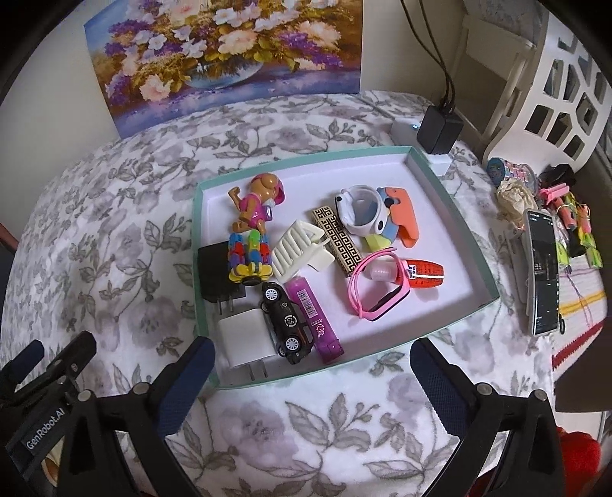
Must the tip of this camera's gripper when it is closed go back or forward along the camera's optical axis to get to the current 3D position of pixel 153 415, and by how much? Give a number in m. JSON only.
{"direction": "back", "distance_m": 0.076}

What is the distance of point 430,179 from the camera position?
265 mm

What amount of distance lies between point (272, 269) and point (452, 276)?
0.635 feet

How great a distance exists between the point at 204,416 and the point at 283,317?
0.131 metres

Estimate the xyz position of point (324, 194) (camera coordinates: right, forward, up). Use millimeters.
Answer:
(17, 274, 91)

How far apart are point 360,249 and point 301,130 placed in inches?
9.18

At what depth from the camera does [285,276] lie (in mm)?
199

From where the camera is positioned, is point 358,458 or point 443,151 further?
point 443,151

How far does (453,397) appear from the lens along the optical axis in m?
0.065

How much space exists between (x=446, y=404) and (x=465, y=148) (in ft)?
1.505

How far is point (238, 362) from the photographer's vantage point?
0.175 m

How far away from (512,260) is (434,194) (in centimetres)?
15.0

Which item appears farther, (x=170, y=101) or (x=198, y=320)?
(x=170, y=101)

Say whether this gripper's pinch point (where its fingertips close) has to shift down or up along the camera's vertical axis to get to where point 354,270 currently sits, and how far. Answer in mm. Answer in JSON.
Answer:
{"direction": "up", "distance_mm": 36}

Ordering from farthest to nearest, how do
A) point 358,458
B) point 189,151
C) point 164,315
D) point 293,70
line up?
point 293,70 > point 189,151 > point 164,315 > point 358,458

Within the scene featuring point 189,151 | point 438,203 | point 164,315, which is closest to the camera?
point 164,315

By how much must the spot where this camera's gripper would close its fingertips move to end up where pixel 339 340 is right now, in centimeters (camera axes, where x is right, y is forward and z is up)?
(2.5, 7.6, -2.8)

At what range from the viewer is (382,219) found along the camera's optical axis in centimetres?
21.7

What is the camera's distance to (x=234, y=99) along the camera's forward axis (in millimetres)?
387

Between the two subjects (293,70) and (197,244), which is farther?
(293,70)

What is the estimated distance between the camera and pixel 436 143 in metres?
0.251

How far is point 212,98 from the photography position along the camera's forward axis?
37.3 centimetres

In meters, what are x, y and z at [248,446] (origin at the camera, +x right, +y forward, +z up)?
(-0.056, 0.166, -0.162)

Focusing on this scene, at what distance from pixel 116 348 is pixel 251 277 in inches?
8.05

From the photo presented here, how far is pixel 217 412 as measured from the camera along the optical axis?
18.0 cm

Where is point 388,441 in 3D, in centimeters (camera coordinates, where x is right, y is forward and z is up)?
(7.2, 16.5, -15.9)

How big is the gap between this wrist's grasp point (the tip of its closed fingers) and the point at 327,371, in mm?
88
